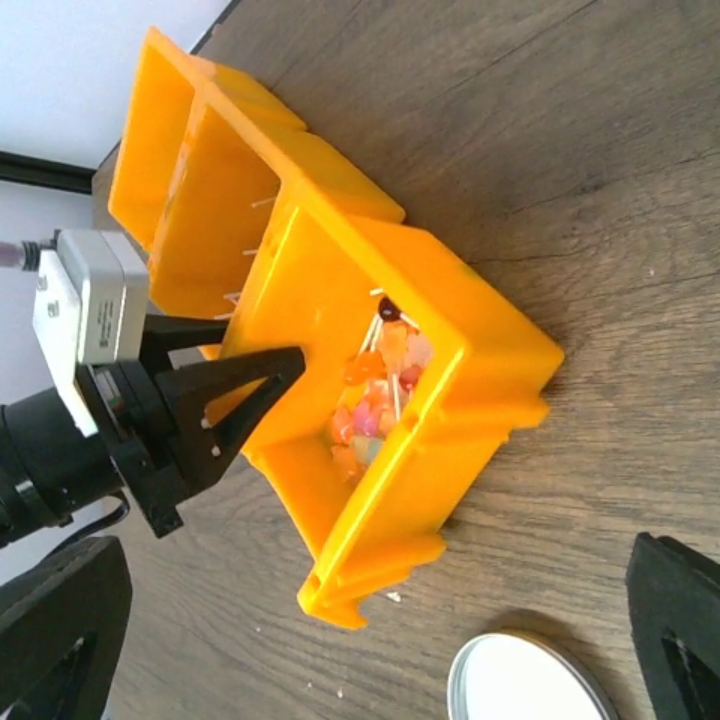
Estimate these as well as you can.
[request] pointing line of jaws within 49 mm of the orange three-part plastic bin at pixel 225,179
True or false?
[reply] false
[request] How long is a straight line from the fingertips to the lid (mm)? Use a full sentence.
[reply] Right now, the lid is 208 mm from the gripper tips.
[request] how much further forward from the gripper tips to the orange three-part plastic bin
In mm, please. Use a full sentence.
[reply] The forward offset of the orange three-part plastic bin from the gripper's fingertips along the tool axis is 299 mm.
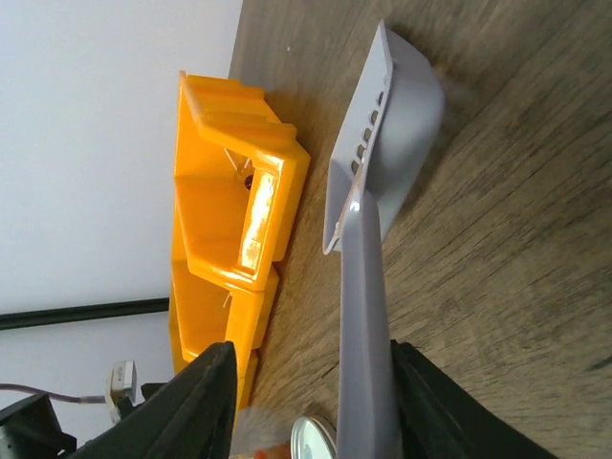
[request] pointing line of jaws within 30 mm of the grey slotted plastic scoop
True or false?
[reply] false
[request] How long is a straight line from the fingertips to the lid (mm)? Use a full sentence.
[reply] Right now, the lid is 227 mm from the gripper tips.
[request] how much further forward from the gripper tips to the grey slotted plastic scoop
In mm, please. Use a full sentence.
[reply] The forward offset of the grey slotted plastic scoop from the gripper's fingertips along the tool axis is 62 mm.
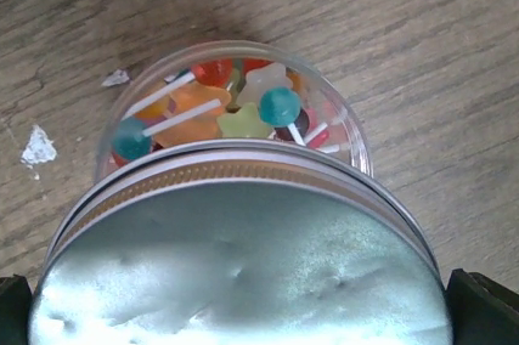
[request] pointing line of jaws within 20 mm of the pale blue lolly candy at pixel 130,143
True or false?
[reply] false
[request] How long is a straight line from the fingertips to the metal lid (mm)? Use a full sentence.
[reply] Right now, the metal lid is 13 mm from the gripper tips.
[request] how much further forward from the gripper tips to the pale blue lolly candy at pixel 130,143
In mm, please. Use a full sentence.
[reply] The forward offset of the pale blue lolly candy at pixel 130,143 from the gripper's fingertips along the tool axis is 69 mm.
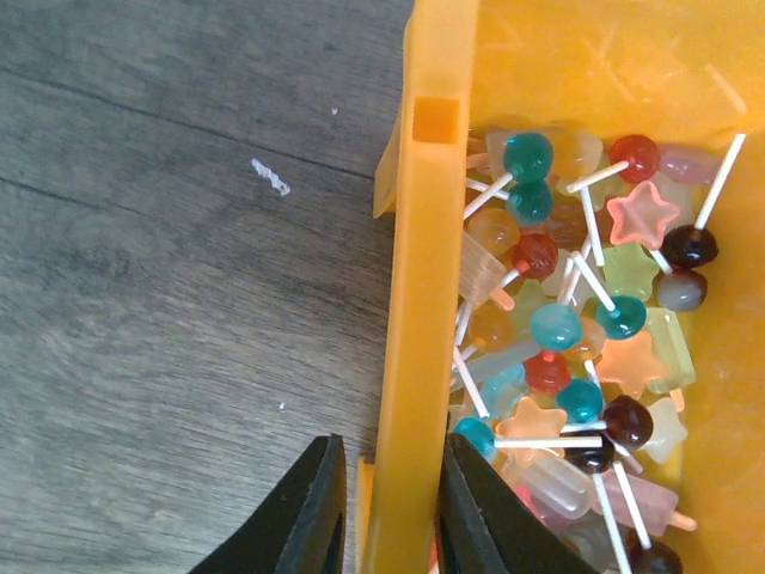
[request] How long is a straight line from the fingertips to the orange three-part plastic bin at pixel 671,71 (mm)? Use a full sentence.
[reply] Right now, the orange three-part plastic bin is 113 mm from the gripper tips.
